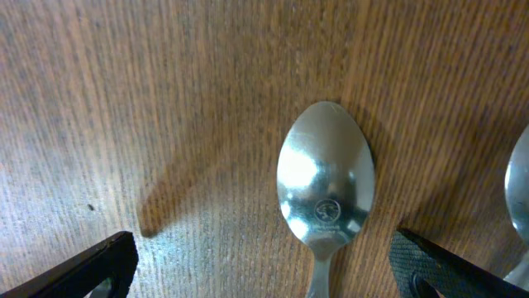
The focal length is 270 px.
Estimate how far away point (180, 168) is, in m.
0.091
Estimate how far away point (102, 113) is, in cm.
8.5
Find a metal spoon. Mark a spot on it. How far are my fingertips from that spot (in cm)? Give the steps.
Where the fingertips would meet: at (262, 244), depth ≈ 9.5 cm
Metal spoon: at (326, 169), depth ≈ 7.6 cm
Forward = object depth - fingertip depth = 7.6 - 9.5 = -1.9 cm
Right of the fingertips ≈ 1.8 cm
Down from the fingertips ≈ -2.8 cm
Straight-line distance = √(forward² + right² + down²) = √((-1.9)² + 1.8² + (-2.8)²) = 3.8 cm
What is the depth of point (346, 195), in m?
0.078
